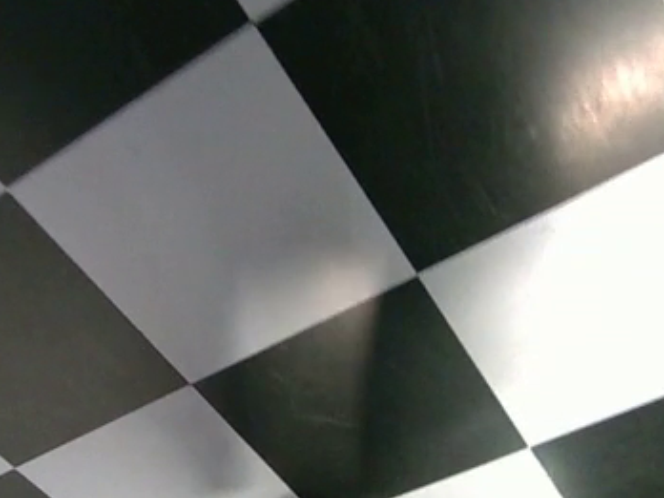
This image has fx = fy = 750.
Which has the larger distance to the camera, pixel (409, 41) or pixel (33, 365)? Pixel (33, 365).
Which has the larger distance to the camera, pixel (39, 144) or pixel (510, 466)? Pixel (510, 466).
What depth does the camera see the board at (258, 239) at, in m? 0.081 m.
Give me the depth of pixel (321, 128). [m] 0.074 m.
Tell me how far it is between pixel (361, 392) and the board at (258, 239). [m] 0.025 m.
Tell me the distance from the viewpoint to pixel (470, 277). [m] 0.083 m.
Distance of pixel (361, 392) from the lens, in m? 0.092 m.
